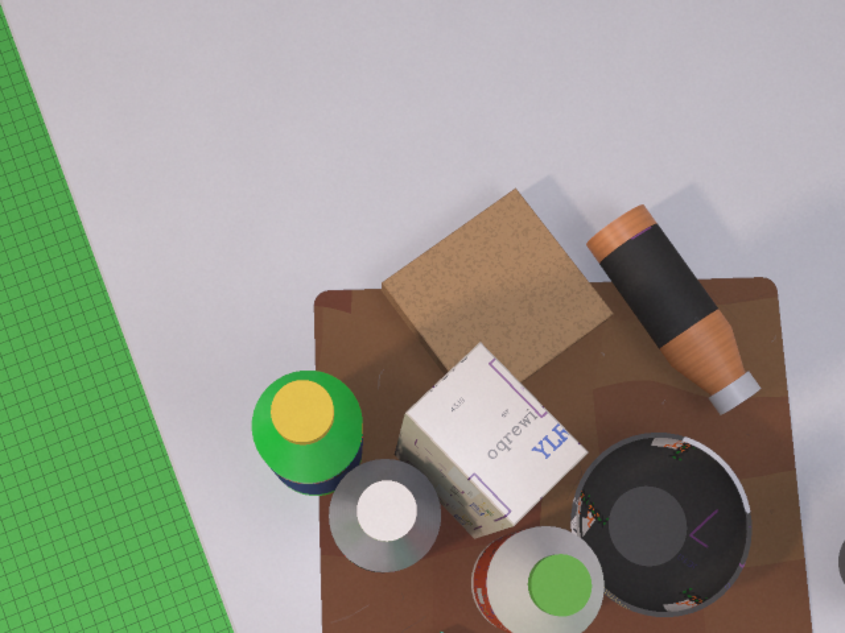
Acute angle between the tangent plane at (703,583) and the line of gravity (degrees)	34
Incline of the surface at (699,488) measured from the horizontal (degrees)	47
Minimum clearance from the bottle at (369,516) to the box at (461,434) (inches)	0.2
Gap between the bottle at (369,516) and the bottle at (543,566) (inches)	1.3
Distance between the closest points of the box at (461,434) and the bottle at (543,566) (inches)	0.3
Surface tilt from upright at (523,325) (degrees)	90
